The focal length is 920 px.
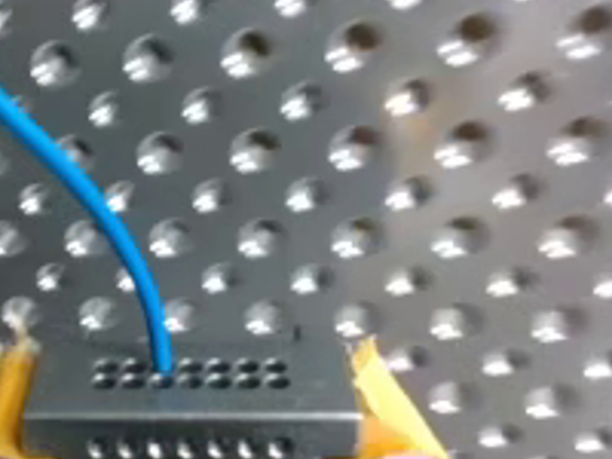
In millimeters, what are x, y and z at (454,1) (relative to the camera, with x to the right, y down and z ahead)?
(26, -40, 170)

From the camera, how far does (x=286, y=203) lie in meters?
0.19

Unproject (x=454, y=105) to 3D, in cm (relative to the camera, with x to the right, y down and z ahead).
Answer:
(2.7, -2.3, 18.0)

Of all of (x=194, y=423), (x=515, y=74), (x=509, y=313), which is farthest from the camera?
(x=509, y=313)

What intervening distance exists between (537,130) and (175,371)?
89 mm

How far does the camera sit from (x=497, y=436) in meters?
0.22

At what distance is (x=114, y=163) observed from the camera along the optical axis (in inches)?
7.59

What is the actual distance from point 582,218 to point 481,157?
0.02 metres

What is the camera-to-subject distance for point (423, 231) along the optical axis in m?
0.19

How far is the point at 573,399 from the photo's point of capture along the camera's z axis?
21.0 cm

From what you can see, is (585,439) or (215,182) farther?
(585,439)

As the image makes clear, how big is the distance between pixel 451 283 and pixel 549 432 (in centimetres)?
4.4

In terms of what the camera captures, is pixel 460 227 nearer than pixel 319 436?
No

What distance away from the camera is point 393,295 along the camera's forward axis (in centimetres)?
20.1

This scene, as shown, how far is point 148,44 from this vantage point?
180 millimetres

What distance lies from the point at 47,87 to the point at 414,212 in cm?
7.9

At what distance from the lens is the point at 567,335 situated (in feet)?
0.66
